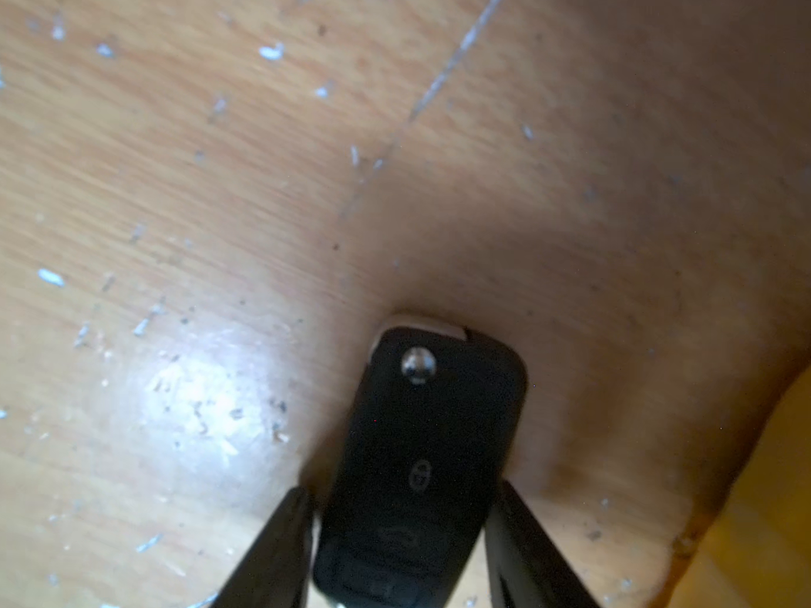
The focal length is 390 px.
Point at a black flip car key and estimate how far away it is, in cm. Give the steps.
Location: (443, 387)
Edges: (343, 453), (493, 499)
Span in pixels = sqrt((493 - 343)**2 + (499 - 453)**2) = 157 px
True span ~ 3.3 cm
Depth = focal length * true span / span in pixels = 390 * 3.3 / 157 = 8.2 cm
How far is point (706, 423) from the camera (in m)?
0.094
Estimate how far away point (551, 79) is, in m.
0.078
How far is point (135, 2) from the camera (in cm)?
7.2
